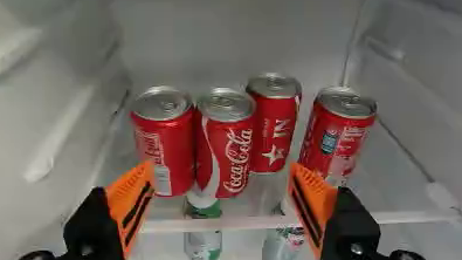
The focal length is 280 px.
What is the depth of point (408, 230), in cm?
35.9
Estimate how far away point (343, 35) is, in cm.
44.7
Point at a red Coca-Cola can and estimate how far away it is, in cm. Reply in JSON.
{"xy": [225, 114], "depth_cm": 25.3}
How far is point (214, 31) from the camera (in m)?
0.43
